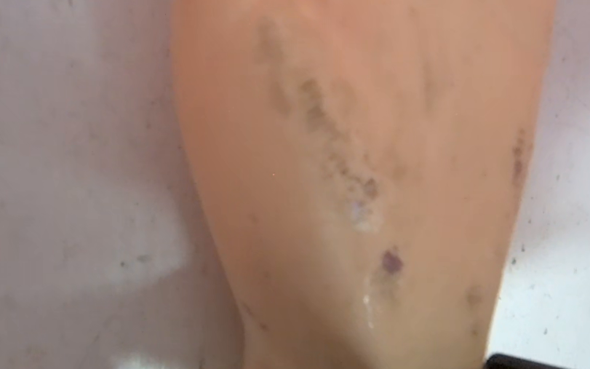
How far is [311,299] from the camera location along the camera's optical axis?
0.09 m

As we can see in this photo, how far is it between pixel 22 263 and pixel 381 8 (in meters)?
0.07

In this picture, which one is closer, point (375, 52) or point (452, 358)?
point (375, 52)

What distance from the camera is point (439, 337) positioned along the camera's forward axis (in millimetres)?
104

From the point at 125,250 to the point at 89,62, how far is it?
35 millimetres

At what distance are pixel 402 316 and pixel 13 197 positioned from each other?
0.07 metres

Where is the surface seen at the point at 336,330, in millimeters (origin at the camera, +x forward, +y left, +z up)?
(90, -7, -24)

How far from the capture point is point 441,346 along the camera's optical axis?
106 mm

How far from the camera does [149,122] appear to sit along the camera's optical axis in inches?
3.53

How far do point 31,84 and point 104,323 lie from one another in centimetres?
4.6

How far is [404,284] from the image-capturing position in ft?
0.30

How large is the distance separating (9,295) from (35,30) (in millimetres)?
43

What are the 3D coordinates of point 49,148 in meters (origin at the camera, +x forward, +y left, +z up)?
(0.080, 0.043, 0.006)

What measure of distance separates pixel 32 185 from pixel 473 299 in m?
0.09

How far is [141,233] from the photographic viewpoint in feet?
0.31

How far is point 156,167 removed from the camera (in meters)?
0.09

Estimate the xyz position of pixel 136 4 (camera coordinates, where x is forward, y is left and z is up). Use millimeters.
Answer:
(81, 28, 29)

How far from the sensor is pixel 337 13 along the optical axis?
72mm

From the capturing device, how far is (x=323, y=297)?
0.285 feet

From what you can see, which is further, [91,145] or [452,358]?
[452,358]
